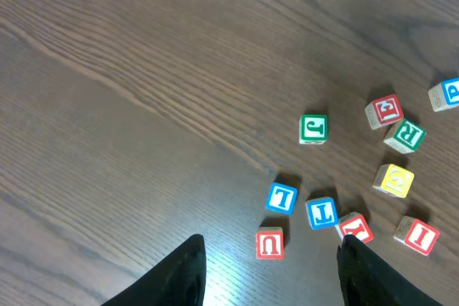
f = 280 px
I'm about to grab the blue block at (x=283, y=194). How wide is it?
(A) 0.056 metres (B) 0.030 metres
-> B
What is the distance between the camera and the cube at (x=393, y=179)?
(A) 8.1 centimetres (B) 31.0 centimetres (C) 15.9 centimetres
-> B
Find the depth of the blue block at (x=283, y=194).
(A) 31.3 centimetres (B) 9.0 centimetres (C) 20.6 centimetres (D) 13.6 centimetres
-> A
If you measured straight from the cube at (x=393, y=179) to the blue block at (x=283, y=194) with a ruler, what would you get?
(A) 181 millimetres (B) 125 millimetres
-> B
